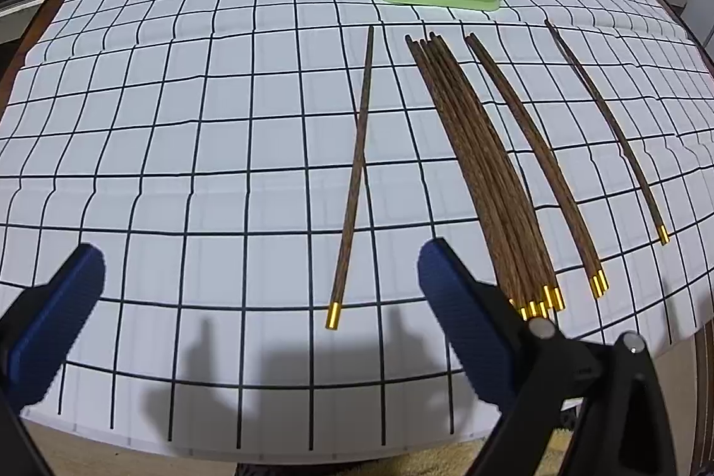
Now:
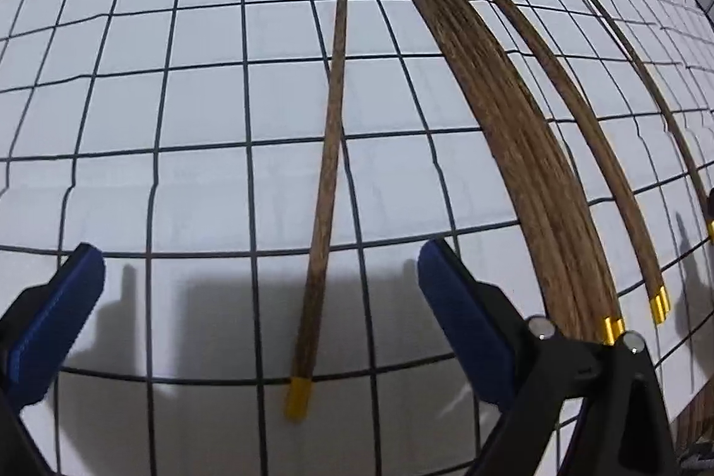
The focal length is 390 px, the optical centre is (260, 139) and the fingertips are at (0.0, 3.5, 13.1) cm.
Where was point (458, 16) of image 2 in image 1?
[449, 78]
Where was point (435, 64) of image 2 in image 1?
[429, 114]
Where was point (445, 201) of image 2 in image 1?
[427, 204]
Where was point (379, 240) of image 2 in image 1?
[384, 226]
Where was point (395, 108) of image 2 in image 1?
[399, 145]
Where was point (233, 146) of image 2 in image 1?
[295, 169]
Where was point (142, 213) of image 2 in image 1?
[236, 209]
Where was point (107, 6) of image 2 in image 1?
[203, 69]
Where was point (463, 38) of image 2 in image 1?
[450, 94]
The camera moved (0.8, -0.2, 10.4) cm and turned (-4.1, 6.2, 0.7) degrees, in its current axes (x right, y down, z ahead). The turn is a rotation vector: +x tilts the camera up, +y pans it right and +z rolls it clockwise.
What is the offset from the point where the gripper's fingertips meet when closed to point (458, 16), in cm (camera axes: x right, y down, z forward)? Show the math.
Match in image 1: (449, 78)
Lens distortion: large, but it mostly cancels out here
Corrected for the turn = (449, 78) rotated by (4.1, -6.2, -0.7) degrees = (401, 50)
Parallax in x = 401 - 458 = -57 px
Pixels from centre = 401 - 260 = 141 px
Depth = (focal length * move right - pixels from centre * move ahead) / parallax = (390 * 0.8 - 141 * 10.4) / (-57) = (312 - 1466.4) / (-57) = -1154.4 / (-57) = 20.3 cm
Right of the camera ≈ 11.8 cm
Down from the camera ≈ -7.4 cm
From the fingertips = (right, down, depth) - fingertips = (11.8, -7.4, 20.3) - (0.0, 3.5, 13.1) = (11.8, -10.9, 7.2) cm
Between the fingers? no
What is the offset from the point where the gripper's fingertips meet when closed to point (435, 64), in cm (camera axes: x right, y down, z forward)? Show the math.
Match in image 1: (429, 114)
Lens distortion: large, but it mostly cancels out here
Corrected for the turn = (429, 114) rotated by (4.1, -6.2, -0.7) degrees = (381, 86)
Parallax in x = 381 - 435 = -54 px
Pixels from centre = 381 - 260 = 121 px
Depth = (focal length * move right - pixels from centre * move ahead) / parallax = (390 * 0.8 - 121 * 10.4) / (-54) = (312 - 1258.4) / (-54) = -946.4 / (-54) = 17.5 cm
Right of the camera ≈ 8.6 cm
Down from the camera ≈ -3.7 cm
From the fingertips = (right, down, depth) - fingertips = (8.6, -3.7, 17.5) - (0.0, 3.5, 13.1) = (8.6, -7.2, 4.4) cm
Between the fingers? no
